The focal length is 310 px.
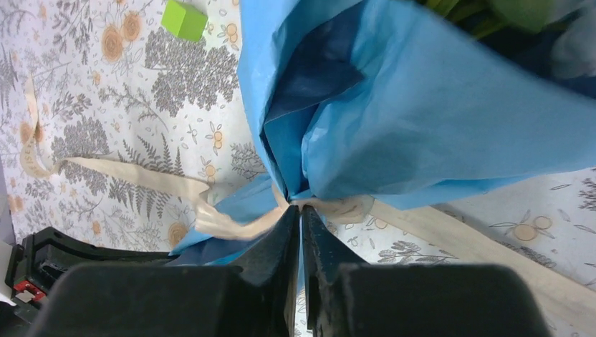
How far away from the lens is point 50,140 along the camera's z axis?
1.516 feet

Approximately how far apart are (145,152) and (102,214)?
13.8 centimetres

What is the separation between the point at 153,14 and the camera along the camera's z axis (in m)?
0.32

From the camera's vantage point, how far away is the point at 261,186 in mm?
242

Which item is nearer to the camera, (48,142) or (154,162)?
(154,162)

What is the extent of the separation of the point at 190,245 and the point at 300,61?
0.21 m

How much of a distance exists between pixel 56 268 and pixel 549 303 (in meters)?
0.34

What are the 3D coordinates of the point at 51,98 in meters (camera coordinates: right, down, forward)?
(-0.352, -0.100, 0.443)

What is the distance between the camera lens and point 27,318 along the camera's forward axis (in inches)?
8.62

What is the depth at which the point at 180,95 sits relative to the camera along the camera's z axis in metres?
0.31

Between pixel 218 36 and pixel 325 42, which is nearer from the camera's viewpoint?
pixel 325 42

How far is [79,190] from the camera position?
1.455ft

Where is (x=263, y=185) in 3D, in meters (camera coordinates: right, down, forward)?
(-0.026, 0.013, 0.239)

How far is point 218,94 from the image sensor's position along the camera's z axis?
28.9cm

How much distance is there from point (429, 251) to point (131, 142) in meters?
0.34

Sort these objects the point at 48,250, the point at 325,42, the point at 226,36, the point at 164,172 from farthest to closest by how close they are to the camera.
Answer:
the point at 164,172, the point at 226,36, the point at 48,250, the point at 325,42

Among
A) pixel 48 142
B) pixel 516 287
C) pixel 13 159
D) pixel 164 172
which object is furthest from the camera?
pixel 13 159

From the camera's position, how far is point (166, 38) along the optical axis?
312mm

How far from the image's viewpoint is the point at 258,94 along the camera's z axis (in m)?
0.12

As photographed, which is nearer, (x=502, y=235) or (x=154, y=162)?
(x=502, y=235)

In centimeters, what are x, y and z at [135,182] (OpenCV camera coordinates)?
(-19.6, 1.6, 37.4)

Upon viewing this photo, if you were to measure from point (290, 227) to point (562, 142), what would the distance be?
101 mm

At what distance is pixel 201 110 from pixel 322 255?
25.4 cm
